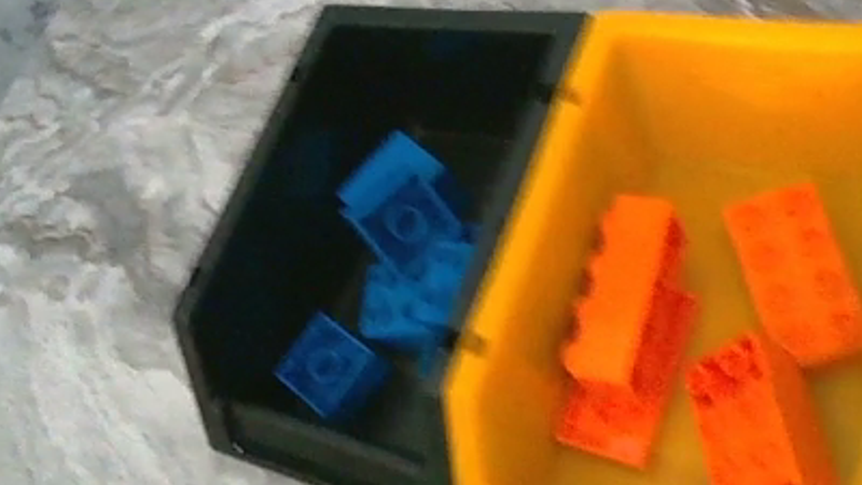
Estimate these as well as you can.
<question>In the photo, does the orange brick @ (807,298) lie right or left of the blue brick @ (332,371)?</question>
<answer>Right.</answer>
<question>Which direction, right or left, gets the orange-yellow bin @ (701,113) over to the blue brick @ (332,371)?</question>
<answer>Left.</answer>
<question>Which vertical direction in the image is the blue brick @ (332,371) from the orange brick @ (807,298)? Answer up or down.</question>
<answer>Down.</answer>
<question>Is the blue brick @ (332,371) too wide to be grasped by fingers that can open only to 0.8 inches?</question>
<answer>Yep.</answer>
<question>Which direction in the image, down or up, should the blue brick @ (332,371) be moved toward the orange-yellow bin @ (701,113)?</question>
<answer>Up.</answer>
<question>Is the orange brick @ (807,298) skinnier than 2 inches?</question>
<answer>Yep.</answer>
